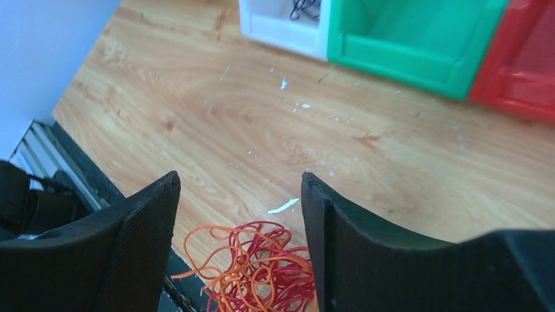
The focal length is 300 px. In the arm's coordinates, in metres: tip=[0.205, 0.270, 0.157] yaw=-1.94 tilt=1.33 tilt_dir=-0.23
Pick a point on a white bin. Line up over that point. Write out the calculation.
White bin: at (300, 35)
Going straight down, the gripper lands at: (329, 224)
Error right in the picture ≈ 0.002 m
Error up in the picture ≈ 0.178 m
Picture right, in the arm's axes = (cos(yaw), sin(yaw)) = (cos(-1.94), sin(-1.94)) = (-0.361, -0.933)
Picture up, in the arm's axes = (-sin(yaw), cos(yaw)) = (0.933, -0.361)
Move = error right × picture right + error up × picture up = 0.002 × (-0.361, -0.933) + 0.178 × (0.933, -0.361) = (0.165, -0.066) m
Goal = tip + move = (0.205, 0.270) + (0.165, -0.066) = (0.370, 0.204) m
Length of the move = √(0.165² + (-0.066)²) = 0.178 m
Lined up before moving (within 0.02 m)? 0.178 ≥ 0.02, so no
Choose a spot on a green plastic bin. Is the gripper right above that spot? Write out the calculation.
Green plastic bin: at (415, 21)
Going straight down, the gripper lands at: (329, 224)
Error right in the picture ≈ 0.105 m
Error up in the picture ≈ 0.181 m
Picture right, in the arm's axes = (cos(yaw), sin(yaw)) = (cos(-1.94), sin(-1.94)) = (-0.361, -0.933)
Picture up, in the arm's axes = (-sin(yaw), cos(yaw)) = (0.933, -0.361)
Move = error right × picture right + error up × picture up = 0.105 × (-0.361, -0.933) + 0.181 × (0.933, -0.361) = (0.131, -0.163) m
Goal = tip + move = (0.205, 0.270) + (0.131, -0.163) = (0.336, 0.107) m
Length of the move = √(0.131² + (-0.163)²) = 0.209 m
Lined up (within 0.02 m)? 0.209 ≥ 0.02, so no
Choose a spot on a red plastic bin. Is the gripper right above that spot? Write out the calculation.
Red plastic bin: at (514, 83)
Going straight down, the gripper lands at: (329, 224)
Error right in the picture ≈ 0.143 m
Error up in the picture ≈ 0.073 m
Picture right, in the arm's axes = (cos(yaw), sin(yaw)) = (cos(-1.94), sin(-1.94)) = (-0.361, -0.933)
Picture up, in the arm's axes = (-sin(yaw), cos(yaw)) = (0.933, -0.361)
Move = error right × picture right + error up × picture up = 0.143 × (-0.361, -0.933) + 0.073 × (0.933, -0.361) = (0.016, -0.160) m
Goal = tip + move = (0.205, 0.270) + (0.016, -0.160) = (0.221, 0.110) m
Length of the move = √(0.016² + (-0.160)²) = 0.161 m
Lined up (within 0.02 m)? 0.161 ≥ 0.02, so no
